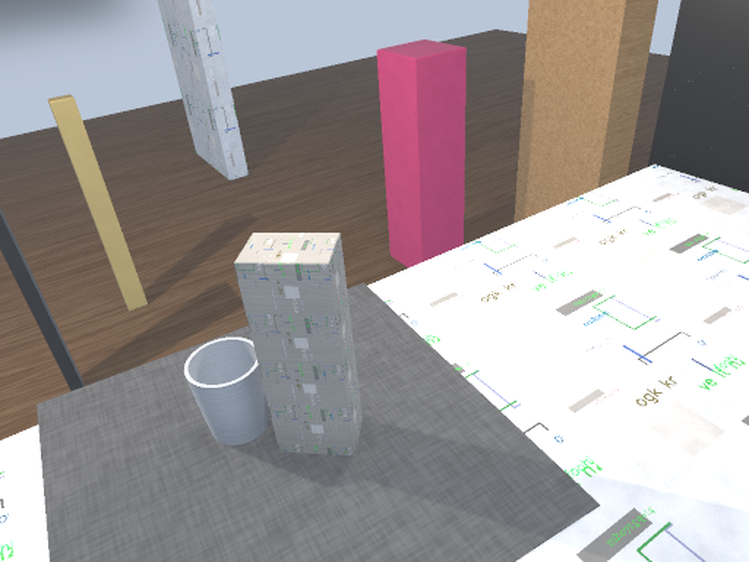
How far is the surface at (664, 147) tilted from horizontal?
90 deg

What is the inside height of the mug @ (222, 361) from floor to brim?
3.0 in

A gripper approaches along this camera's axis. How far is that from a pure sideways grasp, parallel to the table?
33 deg

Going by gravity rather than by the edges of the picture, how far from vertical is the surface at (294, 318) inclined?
0 deg

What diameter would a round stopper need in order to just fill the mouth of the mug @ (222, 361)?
2.5 in

